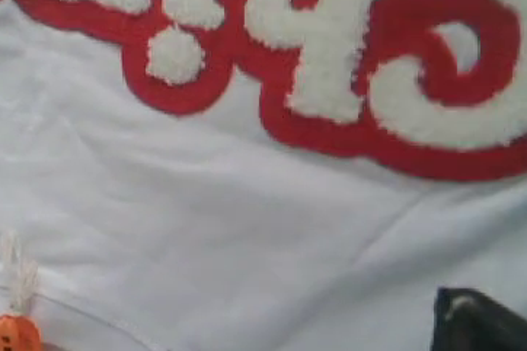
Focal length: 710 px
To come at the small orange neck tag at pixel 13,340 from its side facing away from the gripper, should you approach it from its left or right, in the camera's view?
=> left
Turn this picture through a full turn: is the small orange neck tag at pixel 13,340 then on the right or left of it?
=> left
